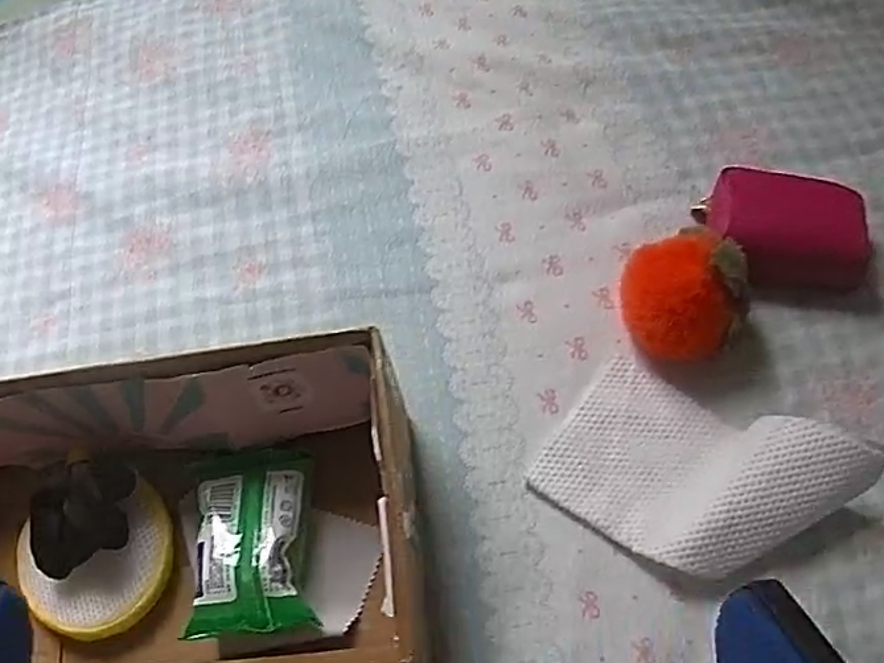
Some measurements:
Query: As the camera sees it, on which side, right or left, is the green packet at (253,494) free to be touched without a sideways swipe also catching the orange plush?
Options: right | left
Result: left
Query: With a gradient filter shading the lower part of the frame, which of the green packet at (253,494) or the orange plush receives heavier shading?
Options: the green packet | the orange plush
Result: the green packet
Query: To slide the orange plush until it touches the green packet at (253,494), which way, right or left, must the orange plush be pushed as seen in the image?
Options: left | right
Result: left
